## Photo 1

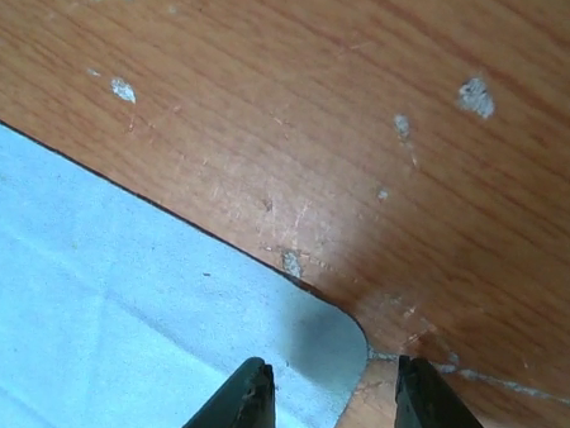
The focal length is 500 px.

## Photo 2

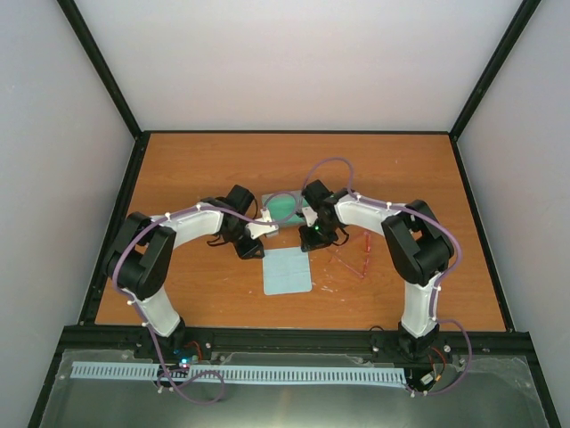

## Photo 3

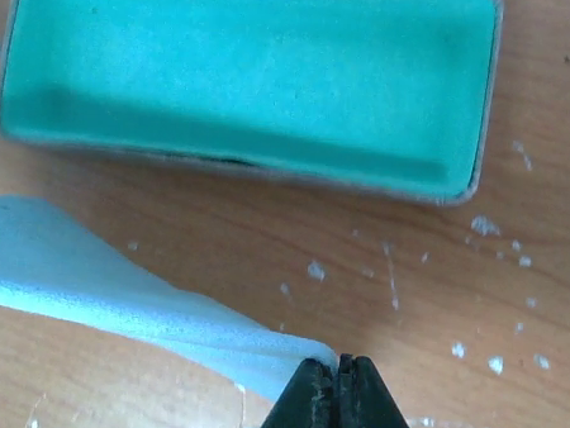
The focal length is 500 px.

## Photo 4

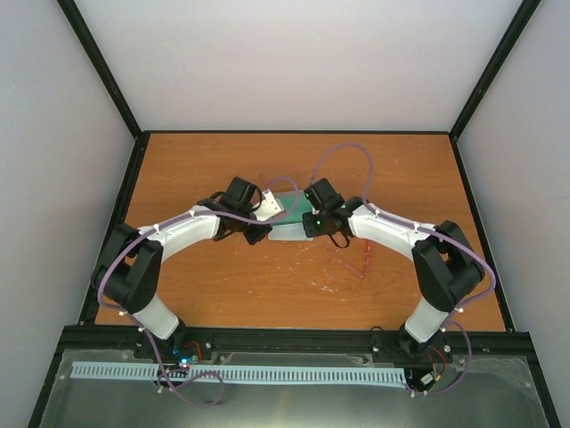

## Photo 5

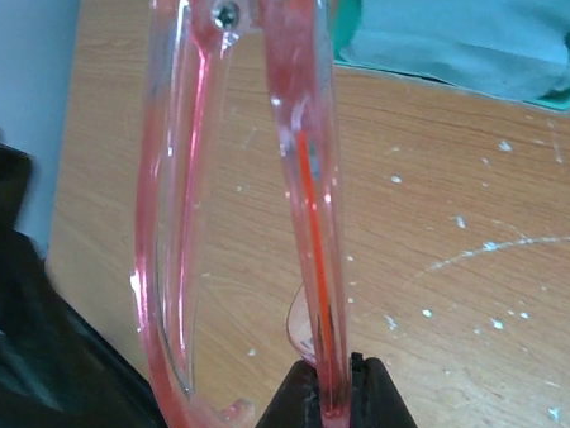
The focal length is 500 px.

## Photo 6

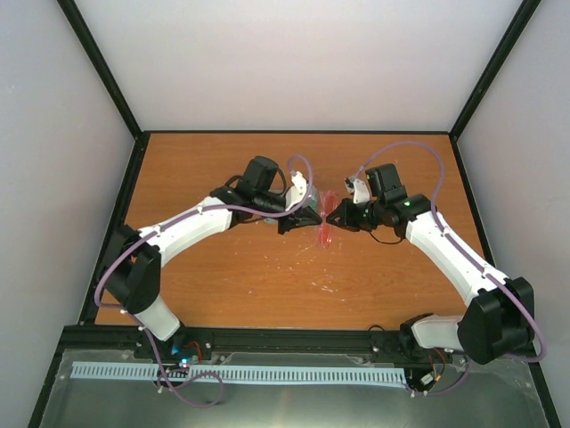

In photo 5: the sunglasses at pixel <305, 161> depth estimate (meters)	0.084
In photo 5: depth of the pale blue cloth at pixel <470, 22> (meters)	0.252
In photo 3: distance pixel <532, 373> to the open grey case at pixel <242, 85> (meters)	0.133
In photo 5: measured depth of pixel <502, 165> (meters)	0.246
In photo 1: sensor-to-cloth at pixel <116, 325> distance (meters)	0.125
